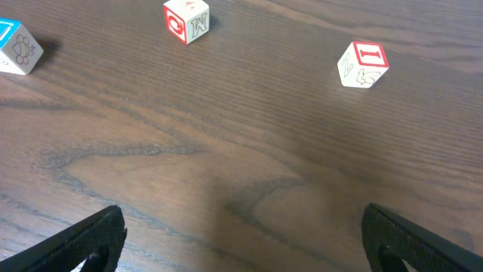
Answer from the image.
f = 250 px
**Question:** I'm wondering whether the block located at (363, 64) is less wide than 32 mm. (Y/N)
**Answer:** N

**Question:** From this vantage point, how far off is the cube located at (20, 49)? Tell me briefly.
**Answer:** Seen from the camera, the cube located at (20, 49) lies at a depth of 19.4 cm.

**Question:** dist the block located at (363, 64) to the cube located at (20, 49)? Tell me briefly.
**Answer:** The block located at (363, 64) and the cube located at (20, 49) are 28.4 cm apart.

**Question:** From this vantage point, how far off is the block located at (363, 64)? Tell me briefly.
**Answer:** From the viewpoint of this photo, the block located at (363, 64) is 21.3 cm away.

